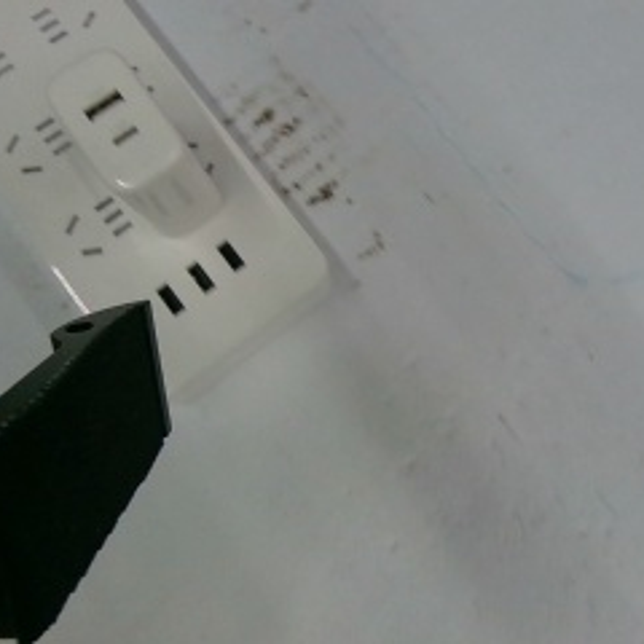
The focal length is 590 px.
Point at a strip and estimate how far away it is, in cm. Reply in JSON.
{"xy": [245, 288], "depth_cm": 22.4}
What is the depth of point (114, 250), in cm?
22.3
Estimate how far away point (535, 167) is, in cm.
27.0
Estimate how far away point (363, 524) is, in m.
0.24
